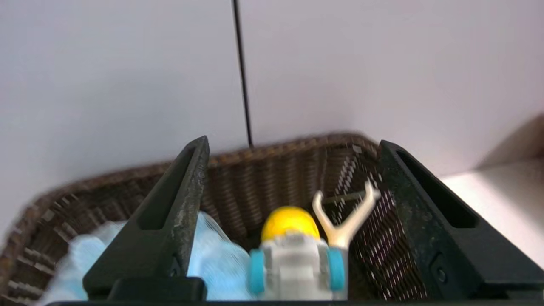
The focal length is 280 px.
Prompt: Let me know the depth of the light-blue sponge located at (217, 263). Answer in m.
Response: ~0.165 meters

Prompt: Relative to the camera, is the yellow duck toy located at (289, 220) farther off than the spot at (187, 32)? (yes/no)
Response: yes

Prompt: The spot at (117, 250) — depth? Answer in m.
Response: ~0.067 meters

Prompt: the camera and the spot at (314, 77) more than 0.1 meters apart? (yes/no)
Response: yes

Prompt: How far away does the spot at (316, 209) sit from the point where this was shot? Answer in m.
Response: ~0.265 meters

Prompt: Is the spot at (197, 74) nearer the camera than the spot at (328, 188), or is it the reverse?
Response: the spot at (197, 74)

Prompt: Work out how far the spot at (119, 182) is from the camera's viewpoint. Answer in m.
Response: ~0.223 meters

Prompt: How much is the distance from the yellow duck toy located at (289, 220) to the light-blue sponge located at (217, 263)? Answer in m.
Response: ~0.091 meters

